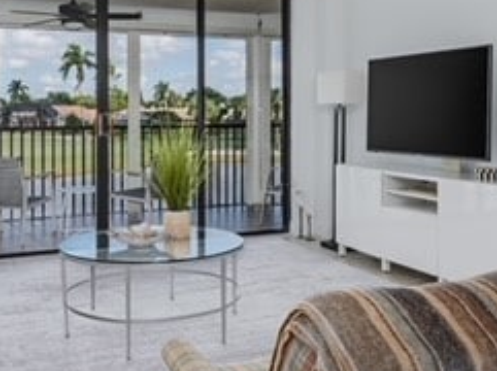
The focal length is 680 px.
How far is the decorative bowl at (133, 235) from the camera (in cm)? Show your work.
Endpoints: (111, 235), (162, 235)
Physical span ~ 26.5 cm
Span in the image = 162 - 111 = 51 px
Distance from the camera = focal length * physical span / span in the image = 680 * 26.5 / 51 = 353.3 cm
